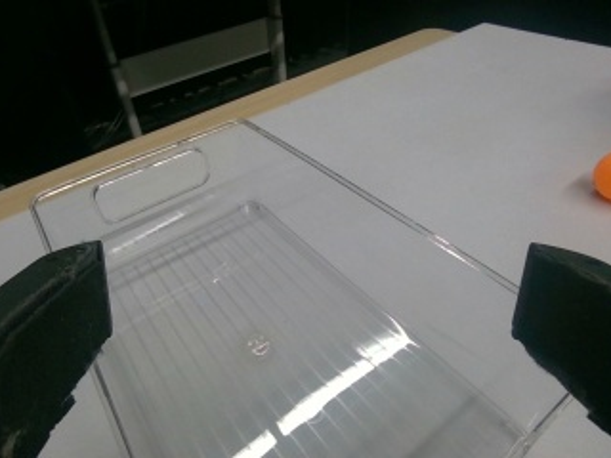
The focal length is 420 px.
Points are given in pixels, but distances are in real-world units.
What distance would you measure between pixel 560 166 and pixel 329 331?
27.1 cm

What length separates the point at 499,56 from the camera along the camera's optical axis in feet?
1.888

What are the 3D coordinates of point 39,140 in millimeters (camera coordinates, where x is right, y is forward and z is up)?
(-851, 1257, 284)

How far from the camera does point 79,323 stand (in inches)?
2.82

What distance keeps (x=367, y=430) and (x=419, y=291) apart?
0.102m

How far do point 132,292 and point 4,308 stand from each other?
0.244 metres

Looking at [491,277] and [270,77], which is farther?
[270,77]

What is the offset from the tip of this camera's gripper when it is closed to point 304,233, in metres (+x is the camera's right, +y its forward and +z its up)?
(-0.002, 0.214, 0.004)

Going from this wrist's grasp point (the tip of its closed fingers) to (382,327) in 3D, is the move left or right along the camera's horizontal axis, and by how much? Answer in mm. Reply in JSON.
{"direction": "right", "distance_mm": 46}

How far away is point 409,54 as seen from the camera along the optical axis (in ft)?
1.960

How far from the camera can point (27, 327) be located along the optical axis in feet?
0.191

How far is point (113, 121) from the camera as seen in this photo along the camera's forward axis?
66.13 inches

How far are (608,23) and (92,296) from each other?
86.6 cm

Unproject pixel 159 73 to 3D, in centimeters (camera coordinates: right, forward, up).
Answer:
(-59.2, 163.3, 63.0)

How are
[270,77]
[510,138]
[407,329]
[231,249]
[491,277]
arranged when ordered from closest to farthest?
1. [407,329]
2. [491,277]
3. [231,249]
4. [510,138]
5. [270,77]

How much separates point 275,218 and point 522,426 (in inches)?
8.39

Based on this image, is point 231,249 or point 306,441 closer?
point 306,441

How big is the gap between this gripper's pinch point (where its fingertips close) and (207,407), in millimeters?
152

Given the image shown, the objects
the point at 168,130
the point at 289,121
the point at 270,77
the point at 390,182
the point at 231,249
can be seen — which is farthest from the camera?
the point at 270,77

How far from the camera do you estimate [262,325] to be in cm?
26.2

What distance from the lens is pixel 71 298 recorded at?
2.74 inches

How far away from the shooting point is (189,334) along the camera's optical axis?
25.8 centimetres

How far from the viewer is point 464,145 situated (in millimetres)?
413

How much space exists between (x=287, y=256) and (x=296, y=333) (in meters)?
0.067

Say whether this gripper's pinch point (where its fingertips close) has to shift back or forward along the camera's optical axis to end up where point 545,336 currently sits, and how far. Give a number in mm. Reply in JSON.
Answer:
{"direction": "back", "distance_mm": 39}

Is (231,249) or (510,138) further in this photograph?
(510,138)

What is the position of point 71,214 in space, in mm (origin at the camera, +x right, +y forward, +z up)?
(-155, 263, 10)
